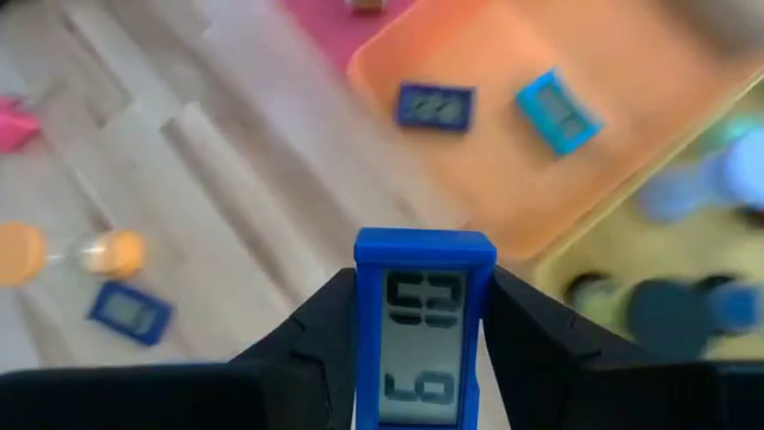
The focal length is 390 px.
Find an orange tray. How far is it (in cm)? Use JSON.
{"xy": [648, 77], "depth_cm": 31.3}
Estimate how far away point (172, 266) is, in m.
0.341
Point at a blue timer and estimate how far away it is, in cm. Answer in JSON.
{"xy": [423, 268], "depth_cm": 9.2}
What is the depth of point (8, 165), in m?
0.371
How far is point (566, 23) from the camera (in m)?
0.326
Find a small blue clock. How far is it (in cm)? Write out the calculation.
Pixel: (433, 106)
Edges: (398, 103), (471, 110)
Apparent size = sqrt((471 - 398)**2 + (110 - 103)**2) = 73 px
Physical size ~ 6.0 cm
Distance = focal length * physical size / apparent size = 390 * 6.0 / 73 = 32.1 cm
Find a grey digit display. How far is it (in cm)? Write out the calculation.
Pixel: (423, 308)
Edges: (381, 345), (461, 349)
Apparent size = sqrt((461 - 381)**2 + (349 - 345)**2) = 80 px
Physical size ~ 2.0 cm
Distance = focal length * physical size / apparent size = 390 * 2.0 / 80 = 9.8 cm
